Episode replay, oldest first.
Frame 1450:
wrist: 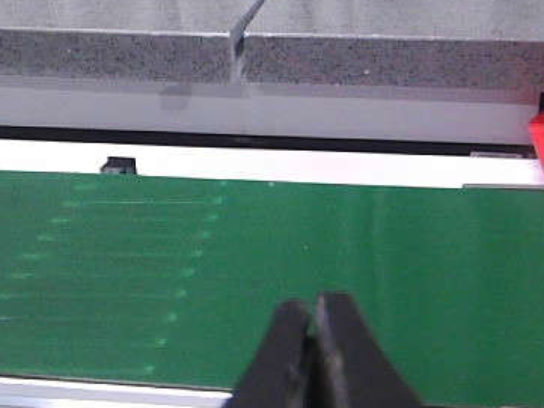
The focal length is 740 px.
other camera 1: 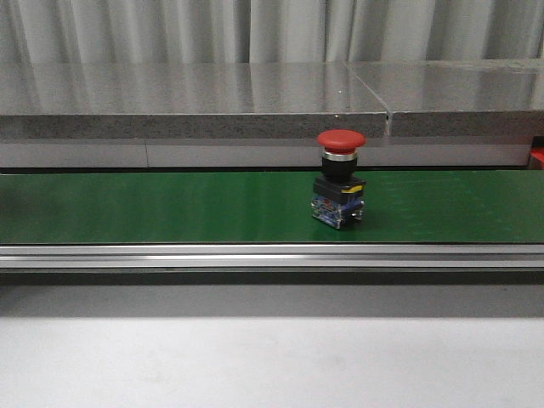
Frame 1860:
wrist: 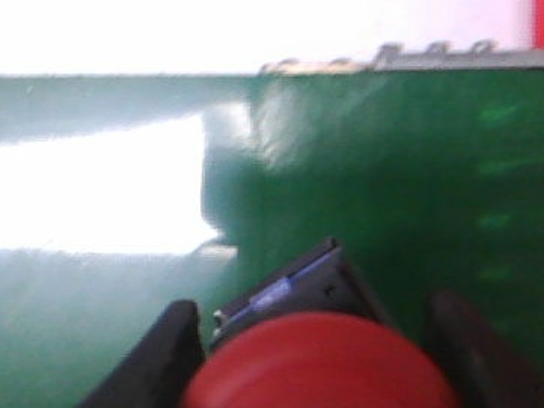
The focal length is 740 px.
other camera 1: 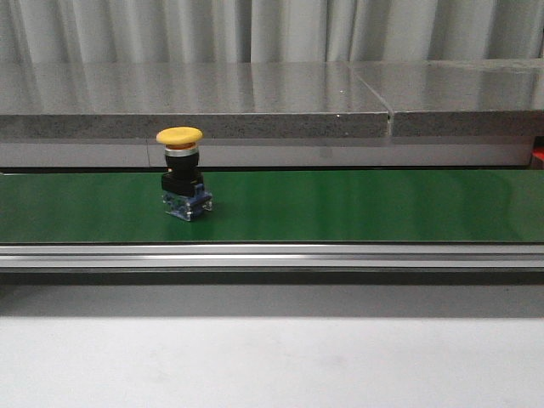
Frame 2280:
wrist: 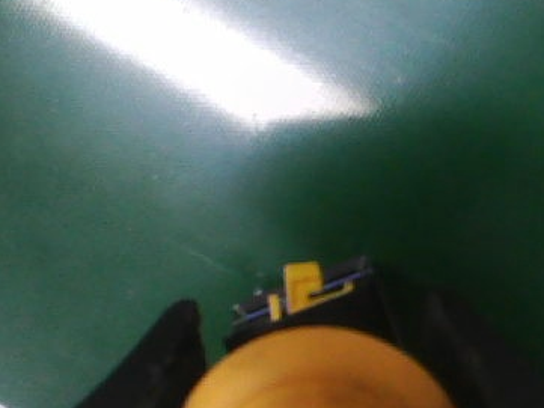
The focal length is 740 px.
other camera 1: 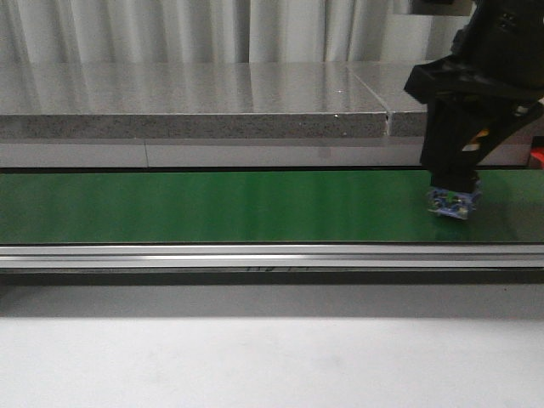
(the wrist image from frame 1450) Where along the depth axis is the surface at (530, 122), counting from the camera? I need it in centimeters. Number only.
53.2
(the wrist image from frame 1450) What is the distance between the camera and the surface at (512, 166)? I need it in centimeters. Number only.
53.7
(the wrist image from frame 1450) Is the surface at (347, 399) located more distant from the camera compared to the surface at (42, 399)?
no
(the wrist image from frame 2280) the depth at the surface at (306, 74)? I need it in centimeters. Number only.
16.2
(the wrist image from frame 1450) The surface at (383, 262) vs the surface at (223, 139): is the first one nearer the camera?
yes
